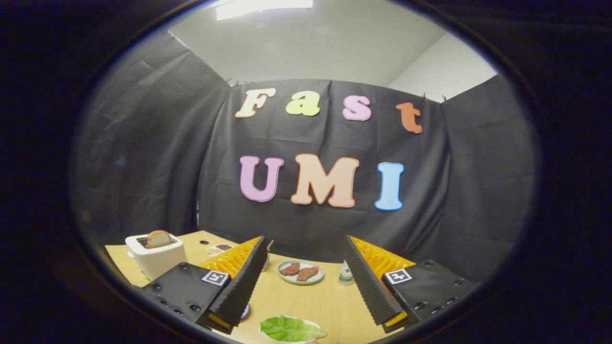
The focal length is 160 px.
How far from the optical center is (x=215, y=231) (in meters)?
0.923

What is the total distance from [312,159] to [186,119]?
93.9 centimetres

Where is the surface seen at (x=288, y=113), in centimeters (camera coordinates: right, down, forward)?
(-14.5, -49.3, 96.4)

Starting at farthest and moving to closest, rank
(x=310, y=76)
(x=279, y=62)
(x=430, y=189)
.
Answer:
(x=310, y=76) → (x=279, y=62) → (x=430, y=189)

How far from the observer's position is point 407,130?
842 mm

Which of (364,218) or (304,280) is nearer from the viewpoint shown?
(304,280)

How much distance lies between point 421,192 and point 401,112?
0.636 meters

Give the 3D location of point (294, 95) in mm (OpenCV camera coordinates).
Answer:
(-111, -685, 982)

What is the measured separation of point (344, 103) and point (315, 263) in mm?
1122

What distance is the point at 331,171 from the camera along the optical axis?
87.2cm

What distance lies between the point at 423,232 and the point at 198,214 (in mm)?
1534

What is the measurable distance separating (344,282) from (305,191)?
1.905 ft

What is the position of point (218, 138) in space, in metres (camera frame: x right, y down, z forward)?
(-0.687, -0.343, 1.003)

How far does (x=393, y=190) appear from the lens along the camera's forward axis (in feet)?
2.632

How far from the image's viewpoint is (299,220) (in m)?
0.876

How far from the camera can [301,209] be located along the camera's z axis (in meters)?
0.879

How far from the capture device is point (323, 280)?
1.777 feet

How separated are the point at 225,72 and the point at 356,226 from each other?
2386 mm

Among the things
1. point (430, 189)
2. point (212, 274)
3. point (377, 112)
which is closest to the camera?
point (212, 274)

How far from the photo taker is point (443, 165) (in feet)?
2.460

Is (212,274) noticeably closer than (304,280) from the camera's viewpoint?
Yes

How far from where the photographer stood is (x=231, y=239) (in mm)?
900

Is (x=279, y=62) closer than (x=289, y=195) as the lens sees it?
No
